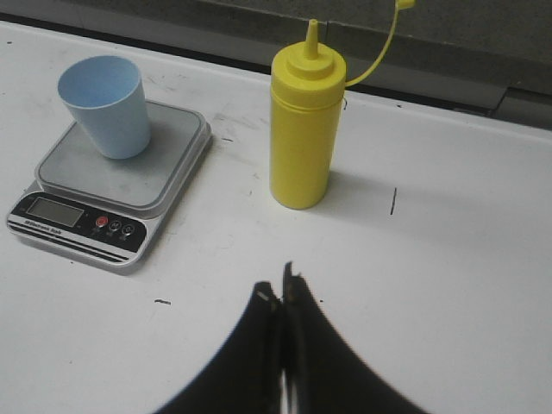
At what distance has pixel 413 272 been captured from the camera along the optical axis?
16.42 inches

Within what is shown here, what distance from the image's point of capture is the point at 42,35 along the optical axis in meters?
0.64

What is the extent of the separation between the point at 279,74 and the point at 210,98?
0.24 m

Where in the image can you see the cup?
(106,106)

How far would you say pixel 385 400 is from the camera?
2.47 inches

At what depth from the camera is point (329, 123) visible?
1.176 ft

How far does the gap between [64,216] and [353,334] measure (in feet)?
0.98

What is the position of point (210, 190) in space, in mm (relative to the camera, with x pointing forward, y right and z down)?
(471, -70, -8)

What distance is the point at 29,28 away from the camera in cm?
64.9

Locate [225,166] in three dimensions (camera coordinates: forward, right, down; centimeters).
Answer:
(49.3, -5.6, -3.6)

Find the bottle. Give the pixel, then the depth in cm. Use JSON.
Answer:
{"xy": [304, 129], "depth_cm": 35.7}

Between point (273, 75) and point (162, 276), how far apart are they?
216 millimetres

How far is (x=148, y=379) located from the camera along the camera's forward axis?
0.36 meters

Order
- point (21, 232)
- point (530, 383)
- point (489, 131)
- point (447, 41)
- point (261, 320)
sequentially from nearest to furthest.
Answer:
point (261, 320) → point (530, 383) → point (21, 232) → point (447, 41) → point (489, 131)

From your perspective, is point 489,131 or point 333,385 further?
point 489,131

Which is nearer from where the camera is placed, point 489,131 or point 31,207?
point 31,207

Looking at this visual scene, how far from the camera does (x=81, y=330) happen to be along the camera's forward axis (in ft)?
1.25

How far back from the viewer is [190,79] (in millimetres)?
583

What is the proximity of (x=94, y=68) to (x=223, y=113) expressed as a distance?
0.17 metres
